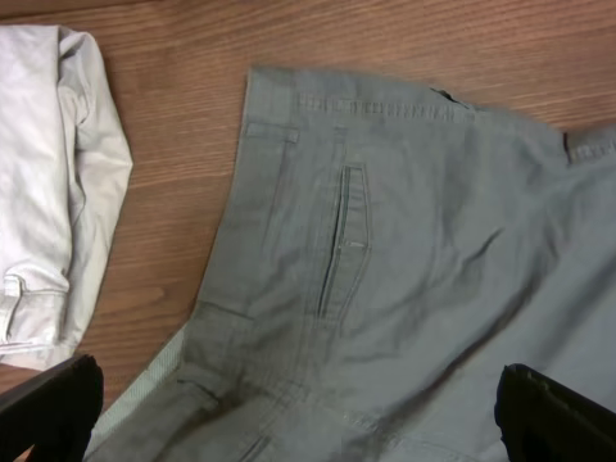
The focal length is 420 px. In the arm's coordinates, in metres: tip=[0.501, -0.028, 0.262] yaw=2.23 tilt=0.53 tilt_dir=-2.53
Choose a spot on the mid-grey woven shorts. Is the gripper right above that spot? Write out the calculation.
Mid-grey woven shorts: at (456, 241)
Where the gripper would land: (291, 293)
Error right in the picture ≈ 0.144 m
Error up in the picture ≈ 0.047 m
Picture right, in the arm's axes = (cos(yaw), sin(yaw)) = (cos(2.23), sin(2.23)) = (-0.612, 0.790)
Picture up, in the arm's axes = (-sin(yaw), cos(yaw)) = (-0.790, -0.612)
Move = error right * picture right + error up * picture up = 0.144 * (-0.612, 0.790) + 0.047 * (-0.790, -0.612) = (-0.125, 0.085) m
Goal = tip + move = (0.501, -0.028) + (-0.125, 0.085) = (0.376, 0.057) m
Length of the move = sqrt((-0.125)^2 + 0.085^2) = 0.151 m
Lined up (within 0.02 m)? 0.151 >= 0.02, so no
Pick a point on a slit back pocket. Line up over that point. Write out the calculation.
Slit back pocket: at (353, 236)
Where the gripper would land: (291, 293)
Error right in the picture ≈ 0.053 m
Error up in the picture ≈ 0.050 m
Picture right, in the arm's axes = (cos(yaw), sin(yaw)) = (cos(2.23), sin(2.23)) = (-0.612, 0.790)
Picture up, in the arm's axes = (-sin(yaw), cos(yaw)) = (-0.790, -0.612)
Move = error right * picture right + error up * picture up = 0.053 * (-0.612, 0.790) + 0.050 * (-0.790, -0.612) = (-0.072, 0.011) m
Goal = tip + move = (0.501, -0.028) + (-0.072, 0.011) = (0.429, -0.017) m
Length of the move = sqrt((-0.072)^2 + 0.011^2) = 0.073 m
Already lined up (within 0.02 m)? 0.073 >= 0.02, so no
